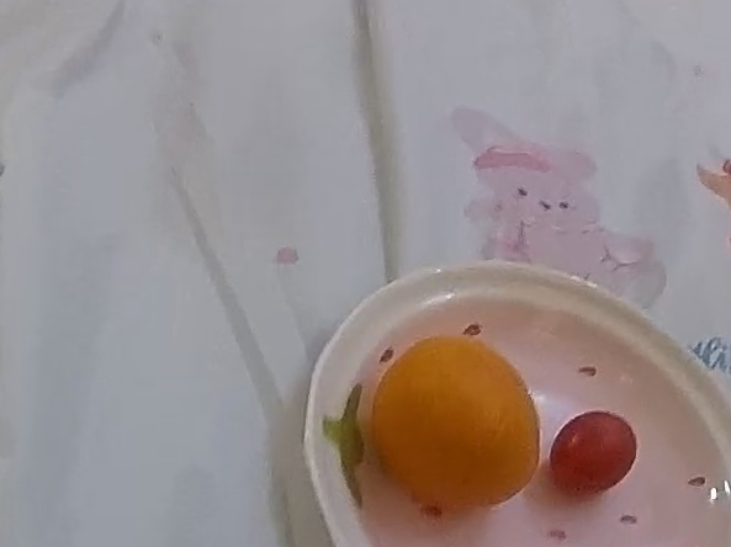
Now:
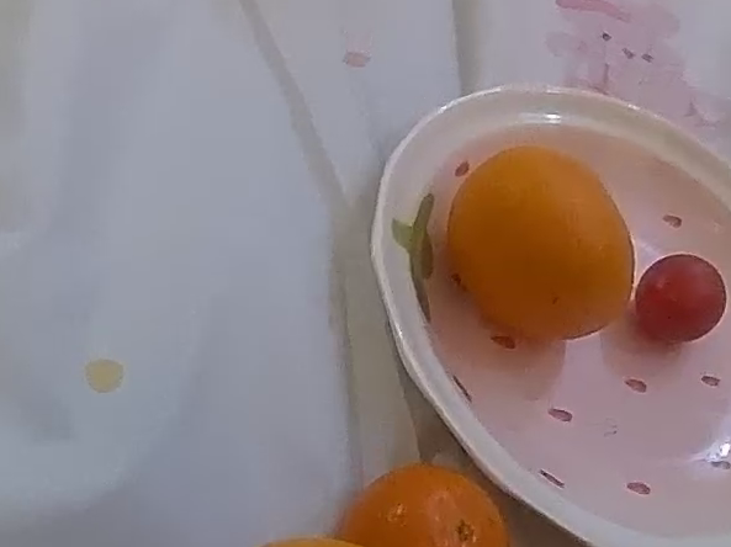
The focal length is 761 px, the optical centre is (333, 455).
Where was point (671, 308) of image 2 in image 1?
[582, 464]
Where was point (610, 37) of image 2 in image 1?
[527, 192]
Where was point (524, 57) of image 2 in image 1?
[444, 229]
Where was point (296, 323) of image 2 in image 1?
[244, 521]
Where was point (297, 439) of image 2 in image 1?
out of view
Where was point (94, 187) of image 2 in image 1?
[62, 410]
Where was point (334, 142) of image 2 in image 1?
[270, 345]
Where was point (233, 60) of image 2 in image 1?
[177, 272]
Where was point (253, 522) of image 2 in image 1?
out of view
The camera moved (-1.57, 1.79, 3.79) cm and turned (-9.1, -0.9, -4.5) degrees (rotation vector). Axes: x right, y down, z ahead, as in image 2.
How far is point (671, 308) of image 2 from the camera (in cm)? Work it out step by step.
Same point in image 1: (582, 464)
Lens distortion: too large to triangulate
Depth by eye ≈ 24.9 cm
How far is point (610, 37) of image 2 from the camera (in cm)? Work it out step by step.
Same point in image 1: (527, 192)
Lens distortion: too large to triangulate
Depth by eye ≈ 32.9 cm
